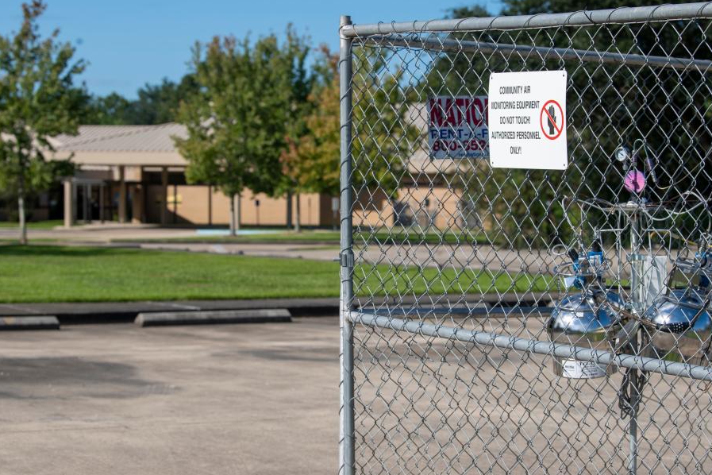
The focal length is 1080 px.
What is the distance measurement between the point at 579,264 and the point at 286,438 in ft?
11.8

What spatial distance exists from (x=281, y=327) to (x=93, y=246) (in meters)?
20.3

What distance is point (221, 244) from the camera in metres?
36.4

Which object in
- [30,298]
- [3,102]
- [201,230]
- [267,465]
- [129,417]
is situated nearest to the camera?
[267,465]

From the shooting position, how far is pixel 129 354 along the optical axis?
11511mm

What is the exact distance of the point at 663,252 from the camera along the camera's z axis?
19.4ft

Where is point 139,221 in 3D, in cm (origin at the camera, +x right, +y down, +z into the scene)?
(-1194, -90, 5939)

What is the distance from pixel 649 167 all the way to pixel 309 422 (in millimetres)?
4264

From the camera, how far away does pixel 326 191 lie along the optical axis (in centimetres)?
4520

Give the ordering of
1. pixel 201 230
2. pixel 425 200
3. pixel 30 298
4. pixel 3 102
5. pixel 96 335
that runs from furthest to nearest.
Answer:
pixel 201 230 > pixel 3 102 > pixel 30 298 > pixel 96 335 > pixel 425 200

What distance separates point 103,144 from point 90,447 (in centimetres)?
4965

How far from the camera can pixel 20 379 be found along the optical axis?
9790 millimetres

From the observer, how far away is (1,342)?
1217 centimetres

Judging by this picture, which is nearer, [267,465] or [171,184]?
[267,465]

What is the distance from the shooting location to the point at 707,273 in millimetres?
4406

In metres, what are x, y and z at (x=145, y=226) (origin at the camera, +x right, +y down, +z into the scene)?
(-10.68, -0.54, 54.75)

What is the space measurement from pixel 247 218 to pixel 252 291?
4221 centimetres

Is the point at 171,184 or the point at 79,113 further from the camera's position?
the point at 171,184

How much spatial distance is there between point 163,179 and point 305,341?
45255mm

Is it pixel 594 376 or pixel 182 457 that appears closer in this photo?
pixel 594 376

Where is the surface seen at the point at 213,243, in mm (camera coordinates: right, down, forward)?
(-4866, 203, 36699)

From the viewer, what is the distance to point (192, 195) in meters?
59.8

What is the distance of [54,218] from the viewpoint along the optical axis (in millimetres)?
65723
